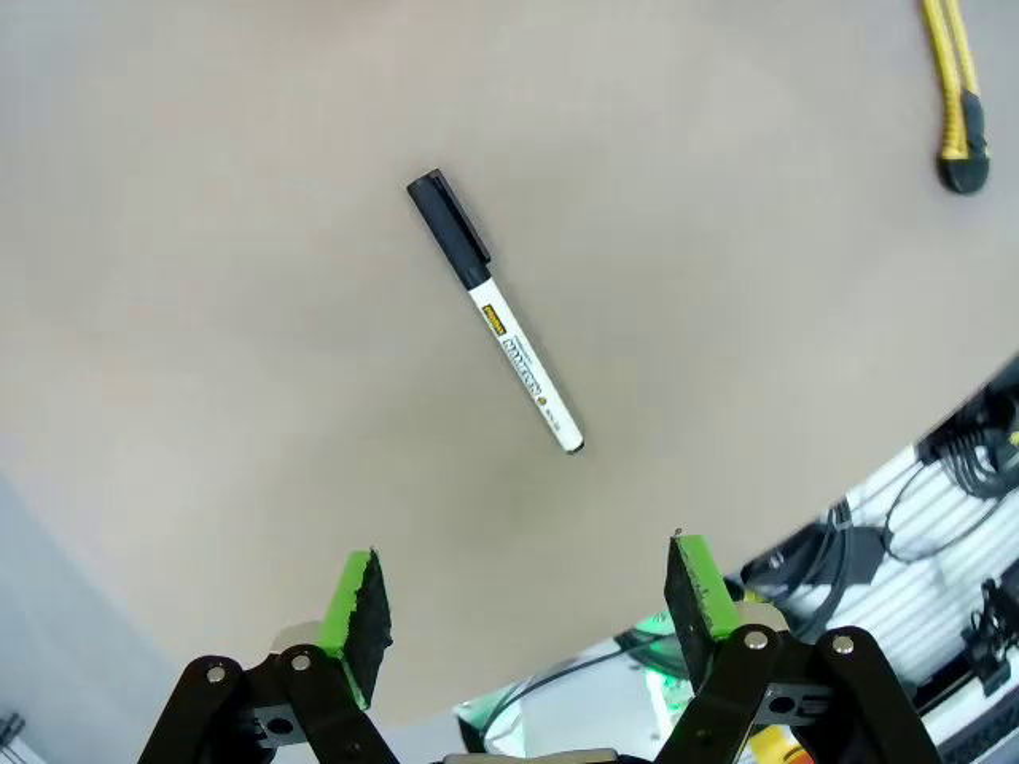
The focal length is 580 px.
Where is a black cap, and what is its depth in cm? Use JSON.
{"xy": [437, 202], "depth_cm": 22.4}
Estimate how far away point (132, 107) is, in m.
0.213
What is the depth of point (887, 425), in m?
0.264
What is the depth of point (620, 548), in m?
0.286
